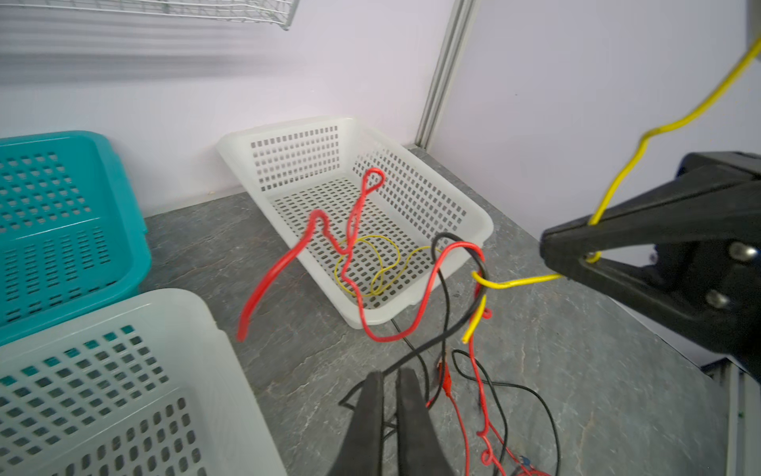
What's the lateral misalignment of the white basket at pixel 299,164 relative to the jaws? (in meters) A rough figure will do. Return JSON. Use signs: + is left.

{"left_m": 0.15}

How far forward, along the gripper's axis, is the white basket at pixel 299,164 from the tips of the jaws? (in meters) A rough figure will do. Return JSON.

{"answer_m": 0.42}

